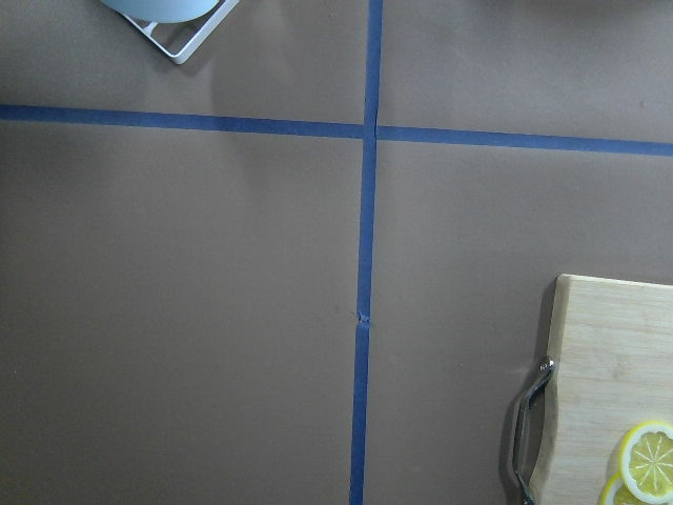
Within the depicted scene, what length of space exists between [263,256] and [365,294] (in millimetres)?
78

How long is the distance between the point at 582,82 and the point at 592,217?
100mm

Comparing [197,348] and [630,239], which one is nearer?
[197,348]

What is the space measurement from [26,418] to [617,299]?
1.395 feet

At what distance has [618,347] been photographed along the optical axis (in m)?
0.36

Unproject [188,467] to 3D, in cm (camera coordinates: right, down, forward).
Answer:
(-10.5, 15.0, 34.6)

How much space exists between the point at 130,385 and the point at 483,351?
25.4 cm

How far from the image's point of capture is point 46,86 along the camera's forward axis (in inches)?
12.81

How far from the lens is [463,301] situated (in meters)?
0.36

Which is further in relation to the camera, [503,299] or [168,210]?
[503,299]

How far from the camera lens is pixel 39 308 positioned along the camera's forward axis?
33.2 centimetres

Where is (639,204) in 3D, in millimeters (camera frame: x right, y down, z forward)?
(230, -38, 370)

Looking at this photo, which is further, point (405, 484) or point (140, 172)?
point (405, 484)

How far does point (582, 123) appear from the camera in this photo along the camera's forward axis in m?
0.36

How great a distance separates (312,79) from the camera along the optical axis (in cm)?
34.2

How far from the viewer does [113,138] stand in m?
0.33

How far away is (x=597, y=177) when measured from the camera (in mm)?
366

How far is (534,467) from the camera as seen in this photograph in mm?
367

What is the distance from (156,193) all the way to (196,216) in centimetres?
3.1

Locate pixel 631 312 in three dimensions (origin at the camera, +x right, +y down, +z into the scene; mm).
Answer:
(215, 42, 357)
